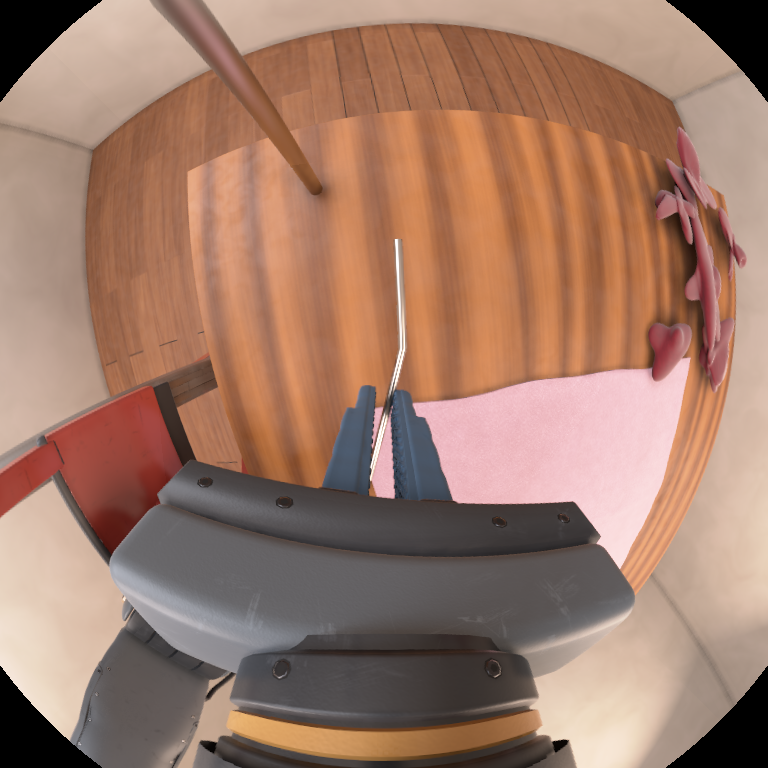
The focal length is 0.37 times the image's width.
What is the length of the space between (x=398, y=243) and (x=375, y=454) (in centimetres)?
15.2

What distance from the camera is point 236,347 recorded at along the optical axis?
1.071 ft

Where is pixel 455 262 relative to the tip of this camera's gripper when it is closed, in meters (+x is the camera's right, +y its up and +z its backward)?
(0.082, 0.152, -0.091)

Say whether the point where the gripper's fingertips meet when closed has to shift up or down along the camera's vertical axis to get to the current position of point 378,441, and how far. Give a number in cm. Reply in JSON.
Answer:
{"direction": "down", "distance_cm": 2.9}

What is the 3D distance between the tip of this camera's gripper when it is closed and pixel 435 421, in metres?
0.162

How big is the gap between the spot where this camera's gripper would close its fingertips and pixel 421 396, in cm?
14.5

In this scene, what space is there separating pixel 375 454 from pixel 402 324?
0.099 meters

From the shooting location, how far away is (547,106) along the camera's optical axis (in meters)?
0.722

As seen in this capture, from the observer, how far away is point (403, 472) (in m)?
0.113

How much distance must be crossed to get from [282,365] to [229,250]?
16.2 cm

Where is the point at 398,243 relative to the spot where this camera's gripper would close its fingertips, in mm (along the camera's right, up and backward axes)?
(10, 104, 38)

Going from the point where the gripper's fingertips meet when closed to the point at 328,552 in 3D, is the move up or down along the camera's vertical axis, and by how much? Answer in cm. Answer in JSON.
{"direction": "down", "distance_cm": 2.2}

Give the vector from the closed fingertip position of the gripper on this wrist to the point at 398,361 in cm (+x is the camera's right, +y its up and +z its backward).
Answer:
(1.0, 2.9, 1.5)

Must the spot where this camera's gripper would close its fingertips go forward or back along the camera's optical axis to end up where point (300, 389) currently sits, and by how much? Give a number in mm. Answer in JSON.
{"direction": "forward", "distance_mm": 135}

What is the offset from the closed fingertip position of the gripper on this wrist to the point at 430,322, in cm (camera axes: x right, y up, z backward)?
(5.3, 8.4, -11.2)

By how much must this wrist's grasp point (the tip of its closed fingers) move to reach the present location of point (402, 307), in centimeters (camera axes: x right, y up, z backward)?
(1.2, 6.4, 2.5)

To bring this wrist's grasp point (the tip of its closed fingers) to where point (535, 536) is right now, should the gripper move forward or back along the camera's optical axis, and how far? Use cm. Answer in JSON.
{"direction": "back", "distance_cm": 14.4}

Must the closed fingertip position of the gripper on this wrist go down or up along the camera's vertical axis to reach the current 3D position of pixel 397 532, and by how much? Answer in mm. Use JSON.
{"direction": "down", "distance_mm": 22}

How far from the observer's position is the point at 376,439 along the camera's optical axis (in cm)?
21.2

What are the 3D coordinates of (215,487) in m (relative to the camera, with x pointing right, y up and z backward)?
(-0.046, -0.028, -0.065)
